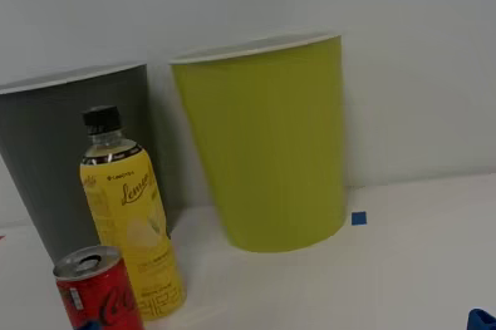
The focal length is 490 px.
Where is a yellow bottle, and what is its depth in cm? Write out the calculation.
Location: (131, 227)
Edge pixels: (96, 108), (159, 318)
Span in pixels = √((159 - 96)² + (318 - 108)²) = 219 px
Actual span ≈ 20.9 cm
Distance from the camera = focal length × actual span / span in pixels = 490 × 20.9 / 219 = 46.8 cm
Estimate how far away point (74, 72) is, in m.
0.690
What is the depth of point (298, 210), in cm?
55.7
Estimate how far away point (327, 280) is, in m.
0.502
